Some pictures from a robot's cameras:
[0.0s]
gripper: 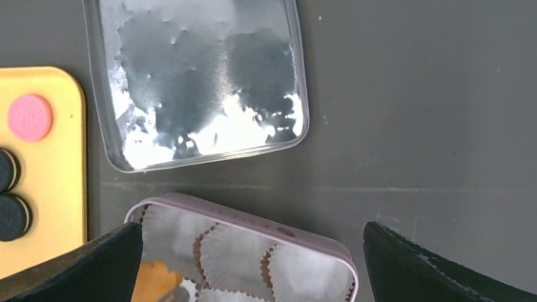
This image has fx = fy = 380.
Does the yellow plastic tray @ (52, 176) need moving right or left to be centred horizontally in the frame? right
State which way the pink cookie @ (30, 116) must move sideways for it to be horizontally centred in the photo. right
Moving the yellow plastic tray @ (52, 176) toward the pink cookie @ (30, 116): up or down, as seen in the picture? up
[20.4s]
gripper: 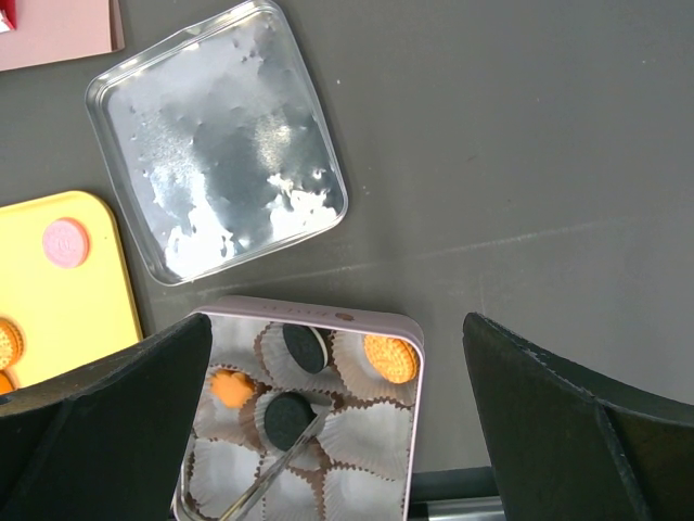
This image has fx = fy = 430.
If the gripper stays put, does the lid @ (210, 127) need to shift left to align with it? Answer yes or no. no
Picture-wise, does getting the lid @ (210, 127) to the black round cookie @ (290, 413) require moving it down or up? down
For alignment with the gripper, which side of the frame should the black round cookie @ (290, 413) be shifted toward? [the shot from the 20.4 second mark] right
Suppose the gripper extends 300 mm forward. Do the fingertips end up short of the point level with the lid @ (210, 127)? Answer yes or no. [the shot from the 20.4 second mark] no
